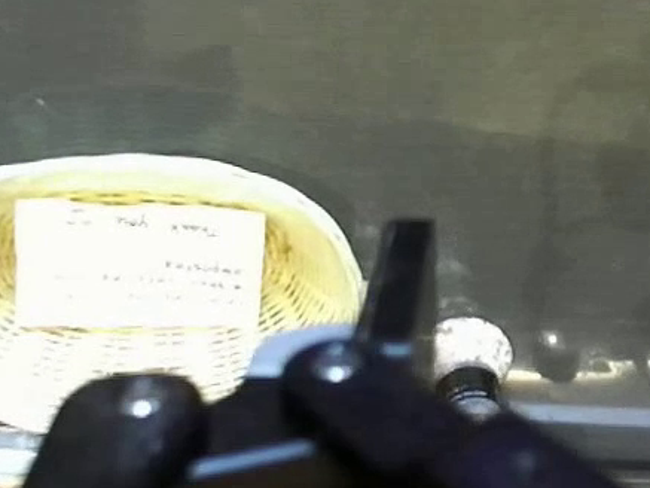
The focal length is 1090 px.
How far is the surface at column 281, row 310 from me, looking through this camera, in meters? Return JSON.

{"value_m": 0.630}

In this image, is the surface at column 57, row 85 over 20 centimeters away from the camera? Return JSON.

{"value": true}

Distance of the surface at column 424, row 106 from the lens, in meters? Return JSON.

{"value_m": 0.585}

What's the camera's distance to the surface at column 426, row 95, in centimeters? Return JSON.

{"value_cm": 58.2}

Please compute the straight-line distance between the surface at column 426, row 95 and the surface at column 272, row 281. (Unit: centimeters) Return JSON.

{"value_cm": 13.7}

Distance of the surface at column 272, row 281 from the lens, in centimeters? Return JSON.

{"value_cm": 62.9}

